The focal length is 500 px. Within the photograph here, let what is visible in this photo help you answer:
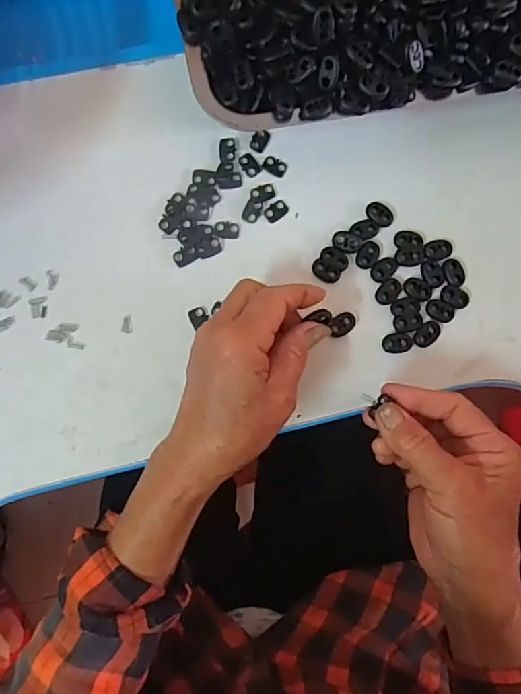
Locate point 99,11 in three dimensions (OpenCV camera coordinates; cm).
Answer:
(-12.8, -26.9, 39.9)

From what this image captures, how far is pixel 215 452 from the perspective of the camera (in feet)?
0.902

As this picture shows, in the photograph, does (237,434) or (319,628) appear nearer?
(237,434)

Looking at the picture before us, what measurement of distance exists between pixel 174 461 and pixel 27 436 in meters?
0.122

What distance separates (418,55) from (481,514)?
28.8 cm

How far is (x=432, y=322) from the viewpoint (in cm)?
36.9

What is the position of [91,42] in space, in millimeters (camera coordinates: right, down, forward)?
(-135, -243, 397)

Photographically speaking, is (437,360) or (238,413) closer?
(238,413)

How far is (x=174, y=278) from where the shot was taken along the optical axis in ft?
1.174

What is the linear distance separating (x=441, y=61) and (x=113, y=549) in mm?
371

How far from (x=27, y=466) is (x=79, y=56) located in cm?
31.5

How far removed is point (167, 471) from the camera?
0.287m

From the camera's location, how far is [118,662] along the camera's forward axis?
0.292 m

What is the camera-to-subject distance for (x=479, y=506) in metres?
0.275

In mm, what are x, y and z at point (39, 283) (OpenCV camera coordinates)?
(-156, -45, 352)

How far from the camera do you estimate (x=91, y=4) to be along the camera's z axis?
15.63 inches

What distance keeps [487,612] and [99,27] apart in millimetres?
493

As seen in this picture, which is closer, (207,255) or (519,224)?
(207,255)

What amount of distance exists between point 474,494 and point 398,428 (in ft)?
0.180

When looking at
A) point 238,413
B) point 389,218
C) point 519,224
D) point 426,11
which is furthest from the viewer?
point 519,224

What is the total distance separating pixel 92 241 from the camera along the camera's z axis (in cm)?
35.8

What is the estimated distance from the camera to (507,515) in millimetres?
281

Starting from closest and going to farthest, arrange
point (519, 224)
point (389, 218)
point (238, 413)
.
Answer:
1. point (238, 413)
2. point (389, 218)
3. point (519, 224)
